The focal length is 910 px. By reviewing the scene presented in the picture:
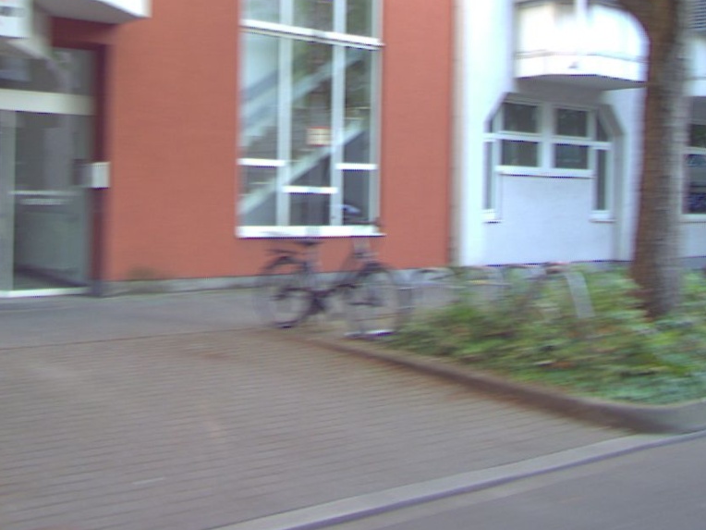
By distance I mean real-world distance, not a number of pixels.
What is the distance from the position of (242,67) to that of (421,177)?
133 inches

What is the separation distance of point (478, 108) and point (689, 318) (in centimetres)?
851

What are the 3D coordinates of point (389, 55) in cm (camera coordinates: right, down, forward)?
(56, -317, 1447)

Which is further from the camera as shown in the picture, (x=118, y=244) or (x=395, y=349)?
(x=118, y=244)

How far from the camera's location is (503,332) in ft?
26.1

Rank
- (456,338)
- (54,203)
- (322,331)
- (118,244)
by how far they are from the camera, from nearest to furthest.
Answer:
(456,338) → (322,331) → (118,244) → (54,203)

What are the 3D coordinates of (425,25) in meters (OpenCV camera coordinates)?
(1.16, -3.72, 14.94)

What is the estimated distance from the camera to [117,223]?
11.3 meters

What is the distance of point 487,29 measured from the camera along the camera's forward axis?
1571 cm

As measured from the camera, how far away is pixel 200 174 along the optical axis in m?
12.1

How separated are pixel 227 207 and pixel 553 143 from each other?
31.0 ft

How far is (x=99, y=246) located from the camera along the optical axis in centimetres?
1117

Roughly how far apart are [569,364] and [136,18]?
6.86m

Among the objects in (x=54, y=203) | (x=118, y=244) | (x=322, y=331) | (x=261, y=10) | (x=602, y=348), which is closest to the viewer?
(x=602, y=348)

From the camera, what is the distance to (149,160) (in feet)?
37.8

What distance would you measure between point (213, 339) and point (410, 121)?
7.46 metres

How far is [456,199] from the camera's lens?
1546 cm

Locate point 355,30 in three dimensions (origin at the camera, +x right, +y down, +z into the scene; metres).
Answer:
(0.03, -3.46, 14.04)

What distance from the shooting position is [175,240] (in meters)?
11.9

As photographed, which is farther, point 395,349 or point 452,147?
point 452,147

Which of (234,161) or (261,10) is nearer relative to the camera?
(234,161)

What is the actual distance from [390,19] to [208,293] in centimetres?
564

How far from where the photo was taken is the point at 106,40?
35.8 feet
